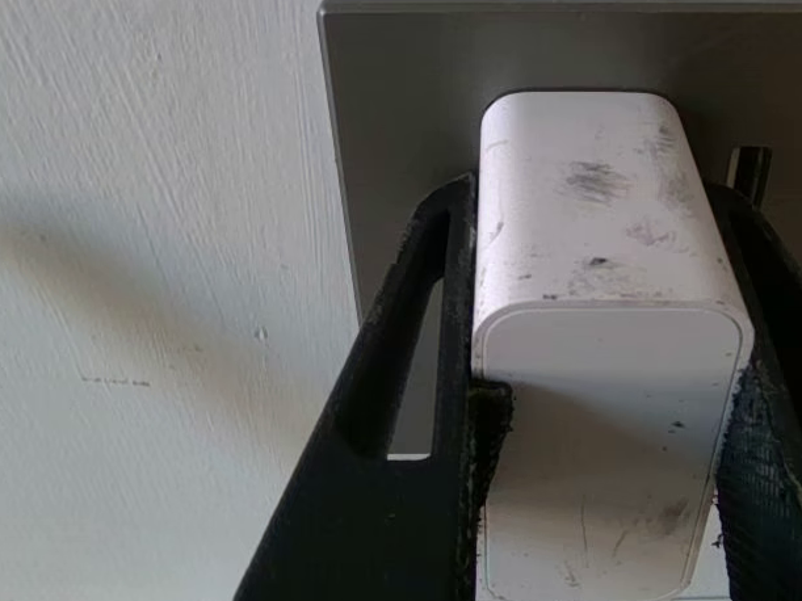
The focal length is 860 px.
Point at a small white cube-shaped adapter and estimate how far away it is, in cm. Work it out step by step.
Location: (612, 335)
Opposite edges: (473, 347), (751, 347)
Span in pixels = 751 − 473 = 278 px
Actual span ≈ 2.9 cm
Depth = focal length × actual span / span in pixels = 860 × 2.9 / 278 = 9.0 cm
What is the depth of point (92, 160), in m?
0.130
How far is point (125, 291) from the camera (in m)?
0.146
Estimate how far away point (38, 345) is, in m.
0.153
